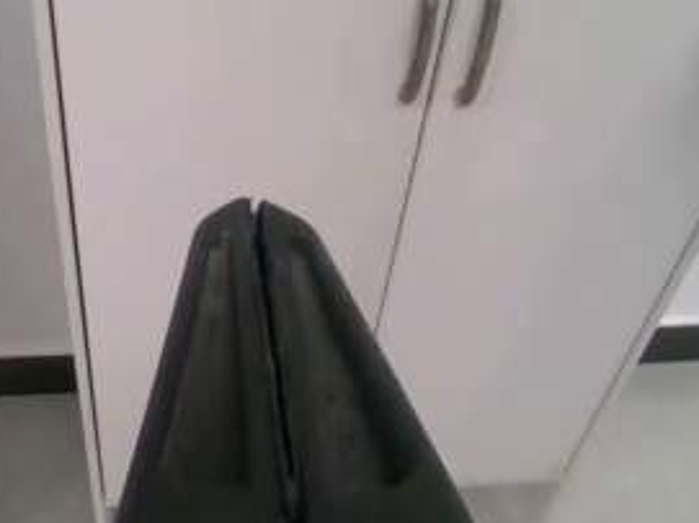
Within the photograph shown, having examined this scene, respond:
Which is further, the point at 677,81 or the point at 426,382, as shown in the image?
the point at 426,382

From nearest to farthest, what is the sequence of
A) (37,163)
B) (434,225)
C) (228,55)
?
(228,55)
(434,225)
(37,163)

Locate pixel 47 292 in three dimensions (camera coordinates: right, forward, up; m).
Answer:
(-0.378, 1.004, -0.039)

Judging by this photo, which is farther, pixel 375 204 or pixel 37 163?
pixel 37 163

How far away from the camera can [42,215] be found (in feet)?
3.020

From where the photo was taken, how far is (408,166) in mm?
637

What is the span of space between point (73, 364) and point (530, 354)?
1.954 feet

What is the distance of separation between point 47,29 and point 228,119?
0.450 ft

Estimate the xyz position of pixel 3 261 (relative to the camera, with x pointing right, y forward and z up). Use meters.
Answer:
(-0.418, 0.961, 0.000)

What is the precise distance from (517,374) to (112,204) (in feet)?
1.409

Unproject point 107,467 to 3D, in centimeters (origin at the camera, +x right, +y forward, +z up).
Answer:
(-24.0, 80.1, -20.6)

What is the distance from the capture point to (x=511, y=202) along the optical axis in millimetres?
683

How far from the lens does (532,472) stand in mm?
962

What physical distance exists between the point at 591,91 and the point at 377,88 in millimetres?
154

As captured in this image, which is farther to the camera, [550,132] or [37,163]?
[37,163]

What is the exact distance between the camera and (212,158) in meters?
0.592

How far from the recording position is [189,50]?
532 millimetres

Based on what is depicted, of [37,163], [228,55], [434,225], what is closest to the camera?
[228,55]

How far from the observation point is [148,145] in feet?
1.879

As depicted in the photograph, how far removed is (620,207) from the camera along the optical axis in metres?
0.710

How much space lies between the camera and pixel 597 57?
608 mm

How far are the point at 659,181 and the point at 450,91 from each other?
0.669ft

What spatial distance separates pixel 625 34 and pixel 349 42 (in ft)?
0.610
